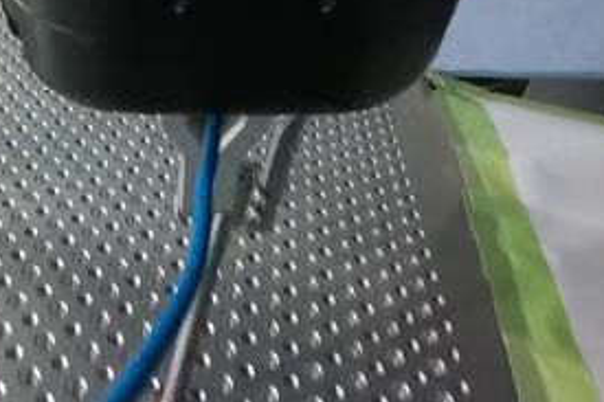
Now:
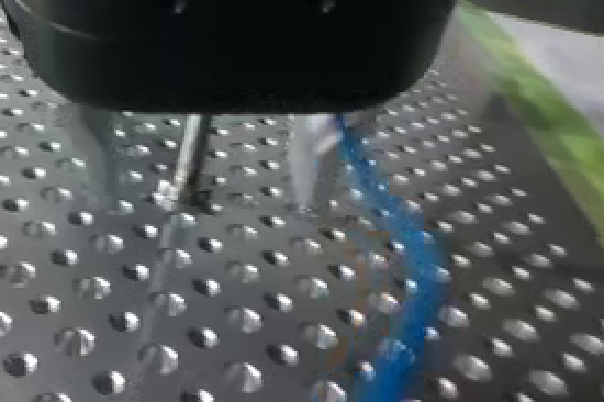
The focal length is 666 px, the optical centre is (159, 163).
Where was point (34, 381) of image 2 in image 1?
out of view
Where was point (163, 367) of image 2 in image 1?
out of view
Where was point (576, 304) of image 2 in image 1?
out of view
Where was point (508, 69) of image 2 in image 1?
[493, 201]
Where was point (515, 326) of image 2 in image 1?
out of view
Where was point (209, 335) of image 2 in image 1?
out of view
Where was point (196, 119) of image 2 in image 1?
[179, 375]
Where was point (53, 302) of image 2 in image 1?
out of view
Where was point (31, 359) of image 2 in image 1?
out of view
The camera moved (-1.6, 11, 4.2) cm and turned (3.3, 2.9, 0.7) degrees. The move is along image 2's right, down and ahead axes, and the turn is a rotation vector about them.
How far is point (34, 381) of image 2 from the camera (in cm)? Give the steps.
In image 1: out of view, so can't triangulate
Estimated depth ≈ 14.5 cm
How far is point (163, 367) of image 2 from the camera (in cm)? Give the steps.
In image 1: out of view, so can't triangulate
Estimated depth ≈ 15.4 cm
